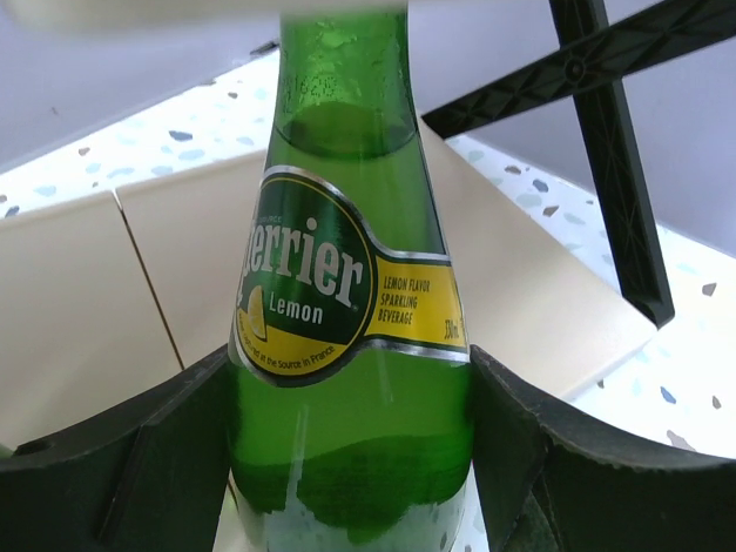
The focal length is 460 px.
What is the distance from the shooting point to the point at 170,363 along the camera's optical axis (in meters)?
0.217

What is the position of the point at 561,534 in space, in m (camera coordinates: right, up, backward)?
(0.030, -0.041, -0.070)

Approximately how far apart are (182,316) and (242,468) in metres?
0.149

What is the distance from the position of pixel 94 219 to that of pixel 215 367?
0.202m

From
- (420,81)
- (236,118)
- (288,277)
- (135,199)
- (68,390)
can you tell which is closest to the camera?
(288,277)

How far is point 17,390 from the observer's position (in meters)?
0.203

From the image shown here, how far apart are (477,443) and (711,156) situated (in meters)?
0.359

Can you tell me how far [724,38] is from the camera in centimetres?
19.0

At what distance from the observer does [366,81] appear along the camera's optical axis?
8.7 cm

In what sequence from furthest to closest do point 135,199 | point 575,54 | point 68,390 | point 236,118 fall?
point 236,118, point 135,199, point 575,54, point 68,390

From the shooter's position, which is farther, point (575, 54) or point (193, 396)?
point (575, 54)

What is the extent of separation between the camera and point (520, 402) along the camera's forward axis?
9.5 cm

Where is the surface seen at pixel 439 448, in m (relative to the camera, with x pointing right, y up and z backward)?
(0.016, -0.037, -0.098)

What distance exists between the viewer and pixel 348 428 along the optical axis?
9.2 centimetres

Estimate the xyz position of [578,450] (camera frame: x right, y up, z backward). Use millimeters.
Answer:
(32, -26, -68)

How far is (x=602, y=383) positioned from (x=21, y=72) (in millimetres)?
456

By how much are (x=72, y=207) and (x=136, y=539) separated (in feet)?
0.834

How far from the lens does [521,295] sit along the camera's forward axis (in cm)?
25.9

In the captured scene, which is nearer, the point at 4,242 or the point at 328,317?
the point at 328,317

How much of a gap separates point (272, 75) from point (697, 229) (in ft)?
1.353

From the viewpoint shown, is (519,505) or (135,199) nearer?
(519,505)

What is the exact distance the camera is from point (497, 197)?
0.313 m

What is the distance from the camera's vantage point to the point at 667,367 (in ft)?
0.873
